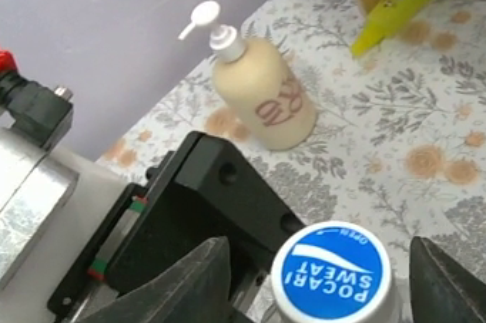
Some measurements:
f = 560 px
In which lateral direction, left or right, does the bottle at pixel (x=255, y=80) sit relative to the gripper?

left

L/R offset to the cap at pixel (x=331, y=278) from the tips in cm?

right by 0.3 centimeters

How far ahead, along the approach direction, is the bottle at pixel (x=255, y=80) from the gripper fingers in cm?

35.3 centimeters

